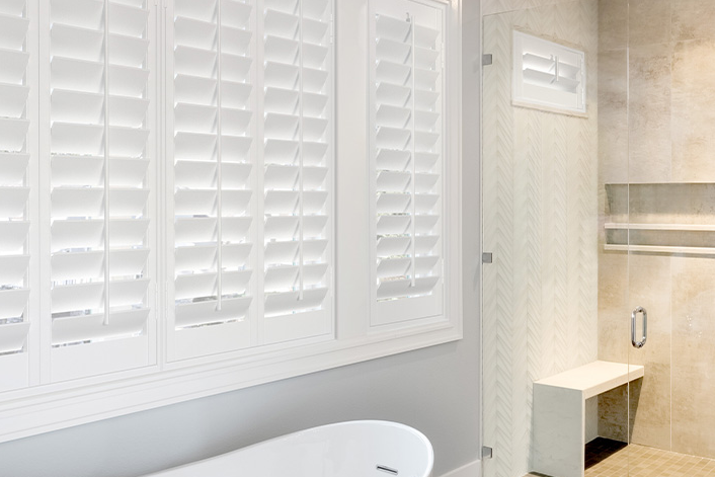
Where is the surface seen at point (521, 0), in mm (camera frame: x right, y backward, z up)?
(883, -3922, 1283)

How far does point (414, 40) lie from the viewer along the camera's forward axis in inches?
128

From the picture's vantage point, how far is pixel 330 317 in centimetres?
284

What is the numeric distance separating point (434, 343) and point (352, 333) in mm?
564

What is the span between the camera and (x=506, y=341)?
3511mm

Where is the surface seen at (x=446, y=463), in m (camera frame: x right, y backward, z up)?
(0.42, -3.41, -1.08)

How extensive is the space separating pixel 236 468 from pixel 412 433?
1.99 ft

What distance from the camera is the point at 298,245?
8.83ft

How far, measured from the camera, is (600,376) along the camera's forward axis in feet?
10.5

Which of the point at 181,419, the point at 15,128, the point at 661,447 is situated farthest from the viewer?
the point at 661,447

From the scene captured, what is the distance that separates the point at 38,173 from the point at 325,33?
1277mm

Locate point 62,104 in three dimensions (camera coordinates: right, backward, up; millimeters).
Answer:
(-822, -2028, 372)

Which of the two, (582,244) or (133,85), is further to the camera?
(582,244)

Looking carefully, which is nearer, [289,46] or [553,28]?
[289,46]

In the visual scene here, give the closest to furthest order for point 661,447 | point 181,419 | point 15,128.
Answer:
point 15,128
point 181,419
point 661,447

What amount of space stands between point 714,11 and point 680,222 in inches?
34.8

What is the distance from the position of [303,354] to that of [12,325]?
43.4 inches

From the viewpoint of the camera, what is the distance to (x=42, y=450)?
6.57 ft

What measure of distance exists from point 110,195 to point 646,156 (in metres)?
2.24

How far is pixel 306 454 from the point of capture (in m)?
2.47

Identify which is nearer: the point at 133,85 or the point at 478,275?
the point at 133,85

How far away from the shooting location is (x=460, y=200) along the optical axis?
3.47 metres

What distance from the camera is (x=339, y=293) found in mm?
2870
